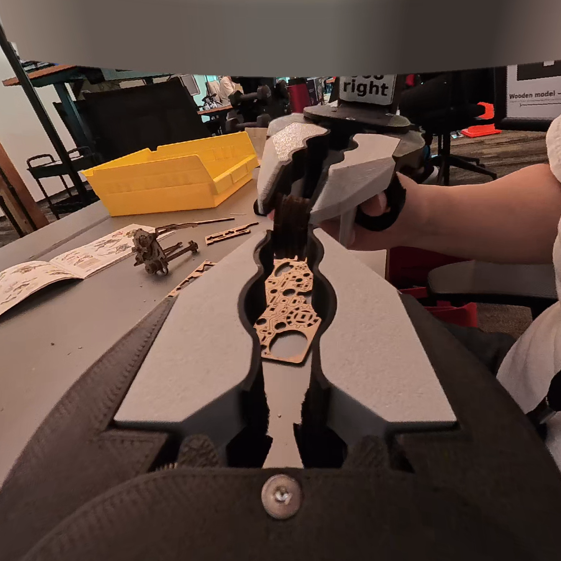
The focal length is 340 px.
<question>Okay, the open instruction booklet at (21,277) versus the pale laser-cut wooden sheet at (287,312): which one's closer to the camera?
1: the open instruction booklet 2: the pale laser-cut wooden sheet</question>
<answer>2: the pale laser-cut wooden sheet</answer>
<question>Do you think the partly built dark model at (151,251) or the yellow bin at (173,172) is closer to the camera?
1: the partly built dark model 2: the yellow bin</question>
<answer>1: the partly built dark model</answer>
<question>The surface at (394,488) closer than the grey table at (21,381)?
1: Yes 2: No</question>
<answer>1: Yes</answer>
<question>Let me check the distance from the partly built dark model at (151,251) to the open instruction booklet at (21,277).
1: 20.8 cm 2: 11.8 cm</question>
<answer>1: 20.8 cm</answer>
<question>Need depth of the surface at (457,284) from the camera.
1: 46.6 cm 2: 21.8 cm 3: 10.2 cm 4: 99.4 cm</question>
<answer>1: 46.6 cm</answer>
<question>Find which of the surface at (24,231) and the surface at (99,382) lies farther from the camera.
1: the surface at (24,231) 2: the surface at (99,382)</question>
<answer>1: the surface at (24,231)</answer>
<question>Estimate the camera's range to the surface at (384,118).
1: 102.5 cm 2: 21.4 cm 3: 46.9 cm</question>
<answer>2: 21.4 cm</answer>
